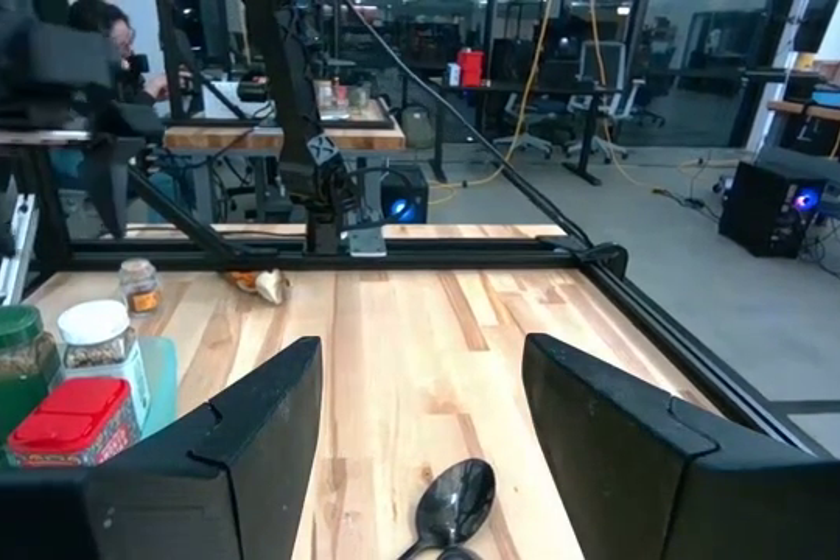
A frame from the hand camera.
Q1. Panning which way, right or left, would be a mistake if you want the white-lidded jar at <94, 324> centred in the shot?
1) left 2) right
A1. 2

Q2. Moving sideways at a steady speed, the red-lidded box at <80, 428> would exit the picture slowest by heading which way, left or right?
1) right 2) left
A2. 1

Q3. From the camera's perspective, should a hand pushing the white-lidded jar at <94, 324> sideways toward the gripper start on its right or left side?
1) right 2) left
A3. 2

